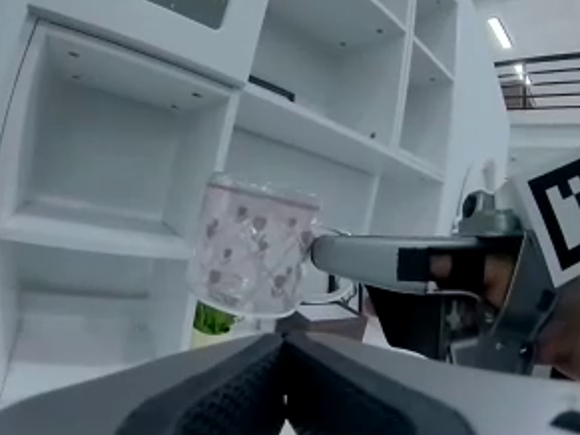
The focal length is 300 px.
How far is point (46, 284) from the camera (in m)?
0.483
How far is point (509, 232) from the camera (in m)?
0.143
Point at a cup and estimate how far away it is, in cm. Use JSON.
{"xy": [256, 250], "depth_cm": 18.6}
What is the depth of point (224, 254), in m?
0.187
